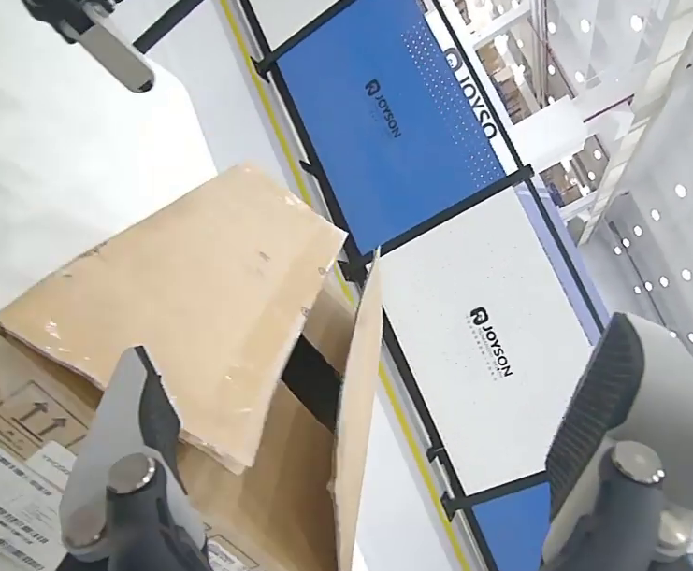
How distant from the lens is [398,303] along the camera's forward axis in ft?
8.54

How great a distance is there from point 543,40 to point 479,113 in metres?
4.06

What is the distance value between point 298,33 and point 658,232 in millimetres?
5830

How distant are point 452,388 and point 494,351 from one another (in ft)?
1.03

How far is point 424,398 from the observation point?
2514mm

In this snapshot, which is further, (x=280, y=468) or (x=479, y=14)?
(x=479, y=14)

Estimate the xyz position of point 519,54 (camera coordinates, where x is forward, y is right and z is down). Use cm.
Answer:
(556.1, 214.7, -287.9)

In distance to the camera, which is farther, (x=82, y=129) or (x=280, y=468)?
(x=82, y=129)

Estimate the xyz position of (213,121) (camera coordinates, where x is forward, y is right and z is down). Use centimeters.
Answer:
(210.1, -60.5, -70.5)

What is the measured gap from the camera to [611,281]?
6.26 meters

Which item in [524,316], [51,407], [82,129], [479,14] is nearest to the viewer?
[51,407]

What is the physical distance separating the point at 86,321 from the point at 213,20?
2.86m

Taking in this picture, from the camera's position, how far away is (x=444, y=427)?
245.9 cm

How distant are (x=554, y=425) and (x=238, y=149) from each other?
207.5cm

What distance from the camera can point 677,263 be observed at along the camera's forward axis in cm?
601.6

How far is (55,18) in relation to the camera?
271 mm

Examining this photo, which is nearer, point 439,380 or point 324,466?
point 324,466

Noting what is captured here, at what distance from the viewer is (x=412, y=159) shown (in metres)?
2.58

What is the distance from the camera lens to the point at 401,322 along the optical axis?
2589 millimetres

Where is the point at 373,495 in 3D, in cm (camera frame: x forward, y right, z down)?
(183.1, 9.8, 89.3)

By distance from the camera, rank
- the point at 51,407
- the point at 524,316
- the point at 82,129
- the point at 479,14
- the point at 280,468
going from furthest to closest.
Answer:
the point at 479,14
the point at 524,316
the point at 82,129
the point at 280,468
the point at 51,407

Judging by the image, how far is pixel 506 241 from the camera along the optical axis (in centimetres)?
234.9

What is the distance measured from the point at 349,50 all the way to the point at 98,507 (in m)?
3.05
